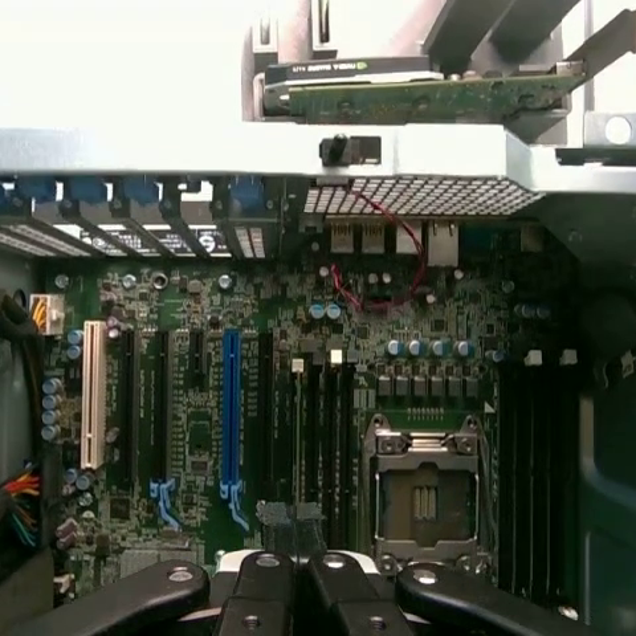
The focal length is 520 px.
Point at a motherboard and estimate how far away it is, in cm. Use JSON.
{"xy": [219, 390], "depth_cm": 31.7}
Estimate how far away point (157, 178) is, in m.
0.205
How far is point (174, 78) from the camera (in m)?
0.335
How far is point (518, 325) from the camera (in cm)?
31.4
